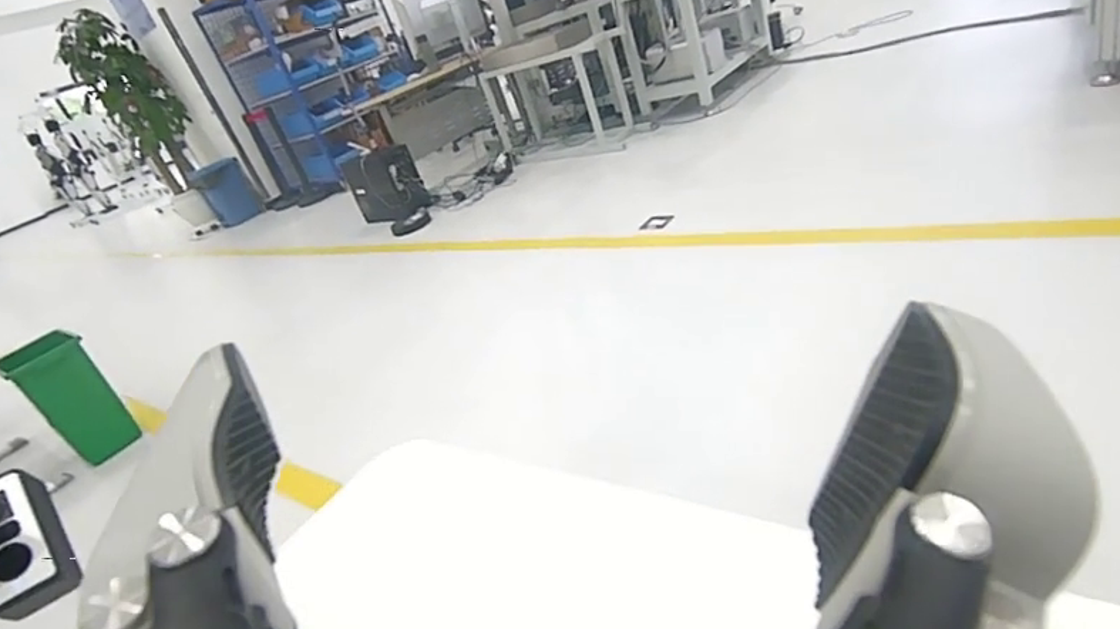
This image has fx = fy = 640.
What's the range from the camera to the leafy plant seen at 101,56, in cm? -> 471.7
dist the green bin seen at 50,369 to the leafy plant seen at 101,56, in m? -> 3.611
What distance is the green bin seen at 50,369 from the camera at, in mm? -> 2227
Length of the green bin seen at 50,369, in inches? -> 19.5
